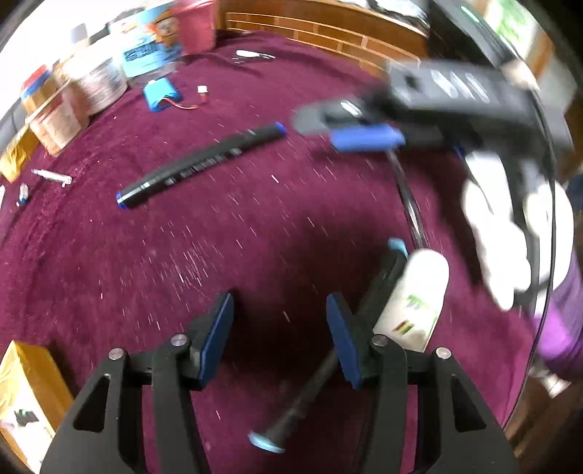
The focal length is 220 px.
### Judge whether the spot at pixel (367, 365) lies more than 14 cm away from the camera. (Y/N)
N.

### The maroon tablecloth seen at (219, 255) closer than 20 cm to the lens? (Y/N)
Y.

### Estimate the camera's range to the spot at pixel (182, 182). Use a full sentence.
From the viewpoint of this photo, the spot at pixel (182, 182) is 16.4 cm away.

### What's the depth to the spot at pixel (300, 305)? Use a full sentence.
The distance between the lens and the spot at pixel (300, 305) is 13.4 cm.

